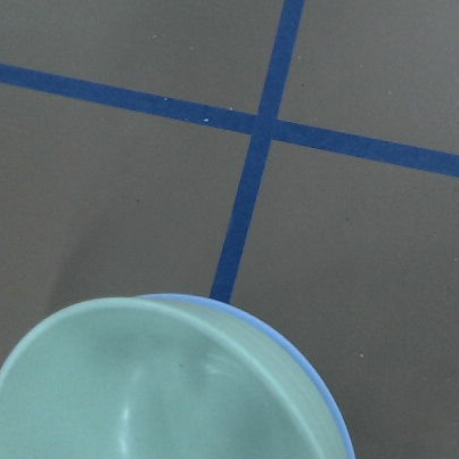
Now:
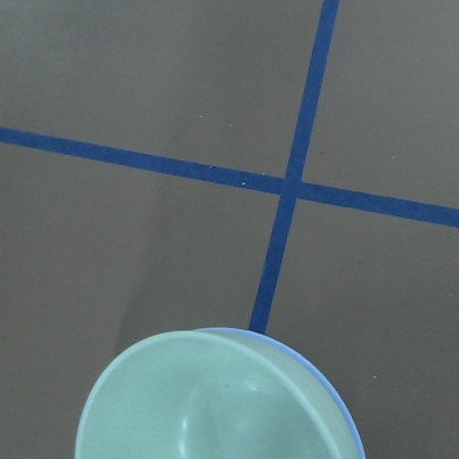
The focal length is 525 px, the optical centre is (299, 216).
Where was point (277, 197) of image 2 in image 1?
[247, 137]
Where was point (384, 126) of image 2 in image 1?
[380, 55]
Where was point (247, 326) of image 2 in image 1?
[209, 291]
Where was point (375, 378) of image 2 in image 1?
[362, 358]
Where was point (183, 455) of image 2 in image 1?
[125, 449]
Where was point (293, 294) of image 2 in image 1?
[264, 255]
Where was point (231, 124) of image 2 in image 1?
[193, 47]
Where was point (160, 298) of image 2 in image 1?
[100, 258]
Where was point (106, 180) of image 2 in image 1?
[35, 112]
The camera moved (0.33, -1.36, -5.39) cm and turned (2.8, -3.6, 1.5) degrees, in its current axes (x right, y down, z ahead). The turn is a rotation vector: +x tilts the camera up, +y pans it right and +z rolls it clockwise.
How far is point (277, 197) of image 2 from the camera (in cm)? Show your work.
Match in image 1: (247, 137)
Lens distortion: small
Without the rotation = (247, 137) rotated by (-2.8, 3.6, -1.5) degrees = (279, 164)
Parallax in y = 164 - 197 = -33 px
Pixels from centre = 164 - 216 = -52 px
Depth = (focal length · move down - pixels from centre · move ahead) / parallax = (525 · (-1.36) - (-52) · (-5.39)) / (-33) = (-714 - 280.28) / (-33) = -994.28 / (-33) = 30.1 cm
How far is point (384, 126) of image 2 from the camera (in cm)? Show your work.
Match in image 1: (380, 55)
Lens distortion: small
Without the rotation = (380, 55) rotated by (-2.8, 3.6, -1.5) degrees = (409, 79)
Parallax in y = 79 - 126 = -47 px
Pixels from centre = 79 - 216 = -137 px
Depth = (focal length · move down - pixels from centre · move ahead) / parallax = (525 · (-1.36) - (-137) · (-5.39)) / (-47) = (-714 - 738.43) / (-47) = -1452.43 / (-47) = 30.9 cm
